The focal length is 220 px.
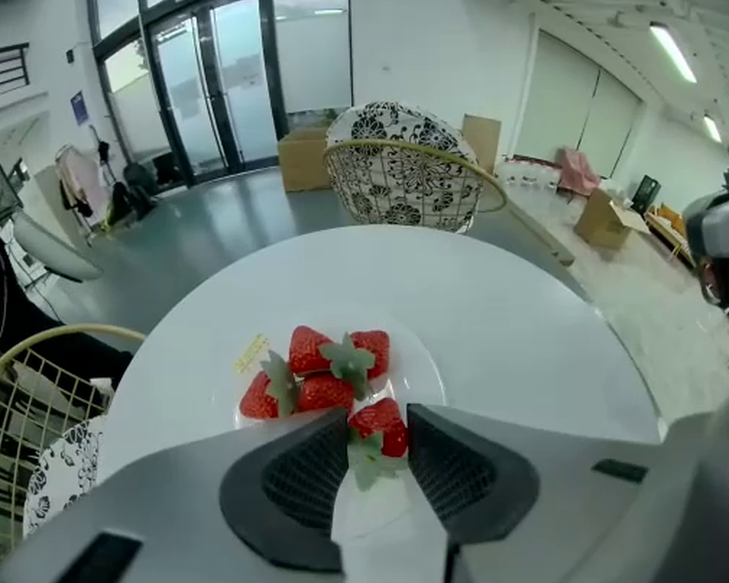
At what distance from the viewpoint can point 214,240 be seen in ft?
5.654

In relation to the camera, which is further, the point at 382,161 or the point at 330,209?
the point at 330,209

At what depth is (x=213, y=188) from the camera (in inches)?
99.99

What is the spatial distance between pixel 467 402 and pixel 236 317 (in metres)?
0.200

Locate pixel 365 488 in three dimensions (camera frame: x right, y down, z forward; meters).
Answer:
(-0.001, 0.102, 0.090)

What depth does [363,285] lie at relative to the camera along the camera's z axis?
0.204 metres

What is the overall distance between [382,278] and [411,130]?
32.1 cm

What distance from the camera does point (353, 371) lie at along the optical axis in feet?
0.391

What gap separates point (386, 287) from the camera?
0.664ft

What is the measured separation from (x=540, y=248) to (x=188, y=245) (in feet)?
10.229

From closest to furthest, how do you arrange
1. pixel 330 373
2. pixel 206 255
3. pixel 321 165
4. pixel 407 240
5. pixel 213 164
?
1. pixel 330 373
2. pixel 407 240
3. pixel 206 255
4. pixel 321 165
5. pixel 213 164

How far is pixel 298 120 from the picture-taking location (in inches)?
95.30

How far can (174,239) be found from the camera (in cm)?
178.5

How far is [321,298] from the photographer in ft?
0.639

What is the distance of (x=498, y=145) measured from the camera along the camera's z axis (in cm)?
263.7

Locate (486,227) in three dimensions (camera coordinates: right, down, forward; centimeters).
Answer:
(105.0, -56.1, 170.5)

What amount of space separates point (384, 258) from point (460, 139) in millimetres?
304

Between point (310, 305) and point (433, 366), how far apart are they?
11.3 cm

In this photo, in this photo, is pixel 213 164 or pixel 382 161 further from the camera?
pixel 213 164

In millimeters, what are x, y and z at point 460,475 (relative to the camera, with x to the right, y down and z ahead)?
(34, 65, 59)

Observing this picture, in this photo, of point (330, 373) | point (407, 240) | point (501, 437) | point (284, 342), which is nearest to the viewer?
point (501, 437)

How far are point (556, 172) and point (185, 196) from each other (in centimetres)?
585.2

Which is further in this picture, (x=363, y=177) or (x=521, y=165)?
(x=521, y=165)
